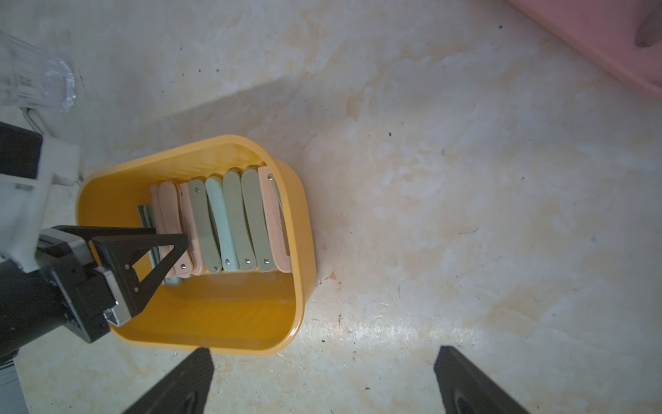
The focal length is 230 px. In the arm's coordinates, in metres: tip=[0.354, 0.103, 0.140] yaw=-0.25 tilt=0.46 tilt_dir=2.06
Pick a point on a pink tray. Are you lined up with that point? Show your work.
Pink tray: pixel (596, 25)
Where the gripper would land: (372, 256)
Gap right in the image ≈ 0.131 m
Gap up in the image ≈ 0.150 m
Image right, in the arm's axes = (cos(yaw), sin(yaw)) = (cos(-0.25), sin(-0.25)) = (0.969, -0.247)
Image up, in the arm's axes = (-sin(yaw), cos(yaw)) = (0.247, 0.969)
Move = gap right * image right + gap up * image up = 0.131 * (0.969, -0.247) + 0.150 * (0.247, 0.969) = (0.164, 0.113) m
Target = tip + move = (0.354, 0.103) + (0.164, 0.113) = (0.518, 0.216) m
Distance to move = sqrt(0.164^2 + 0.113^2) = 0.199 m
Lined up (within 0.02 m)? 0.199 >= 0.02, so no
